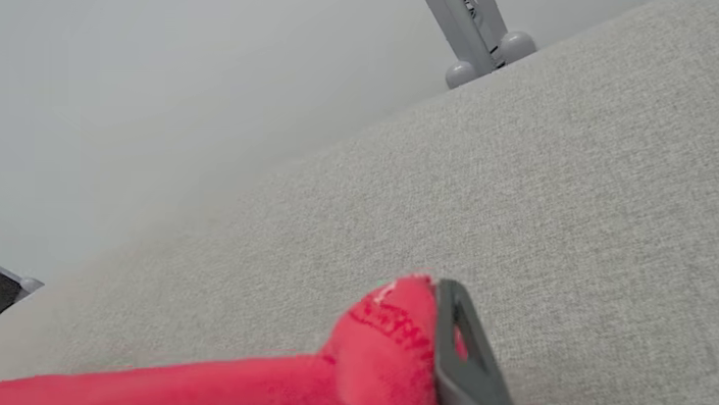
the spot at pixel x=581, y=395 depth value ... 15 centimetres
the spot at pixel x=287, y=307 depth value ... 27 centimetres
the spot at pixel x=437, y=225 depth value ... 25 centimetres
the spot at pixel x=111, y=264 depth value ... 49 centimetres
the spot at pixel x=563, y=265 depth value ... 19 centimetres
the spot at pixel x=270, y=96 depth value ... 73 centimetres
